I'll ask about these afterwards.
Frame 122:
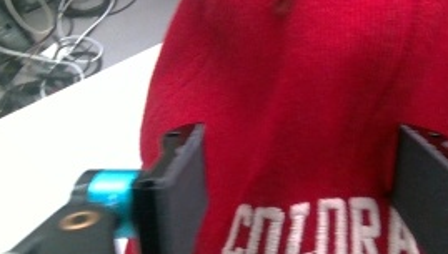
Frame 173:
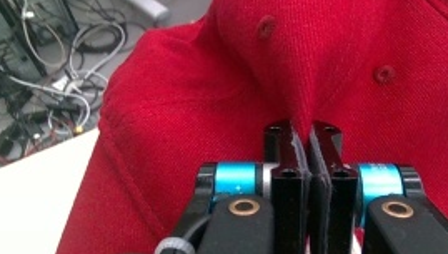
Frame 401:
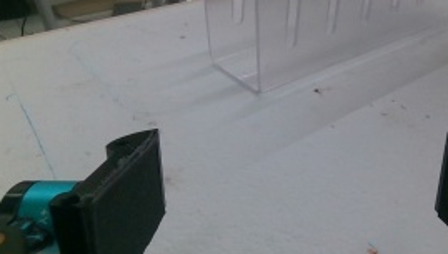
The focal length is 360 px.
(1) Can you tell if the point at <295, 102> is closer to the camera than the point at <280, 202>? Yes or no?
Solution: No
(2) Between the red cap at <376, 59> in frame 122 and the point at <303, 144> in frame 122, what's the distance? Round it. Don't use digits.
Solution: Three centimetres
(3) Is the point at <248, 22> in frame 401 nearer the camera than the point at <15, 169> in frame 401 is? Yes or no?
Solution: No
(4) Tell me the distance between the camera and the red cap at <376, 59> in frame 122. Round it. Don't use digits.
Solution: Nine centimetres
